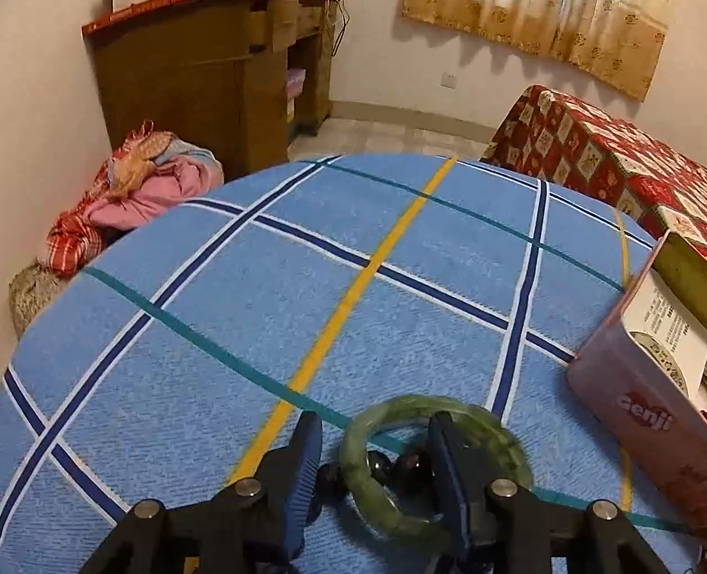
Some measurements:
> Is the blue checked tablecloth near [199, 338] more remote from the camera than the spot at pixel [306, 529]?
Yes
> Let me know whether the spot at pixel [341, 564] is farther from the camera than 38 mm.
Yes
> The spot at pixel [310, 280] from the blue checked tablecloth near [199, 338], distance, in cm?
Approximately 5.8 cm
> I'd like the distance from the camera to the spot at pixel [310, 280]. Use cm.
Approximately 16.5 cm
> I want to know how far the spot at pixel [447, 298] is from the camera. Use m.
Approximately 0.166 m
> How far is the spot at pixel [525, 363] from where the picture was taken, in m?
Approximately 0.145 m
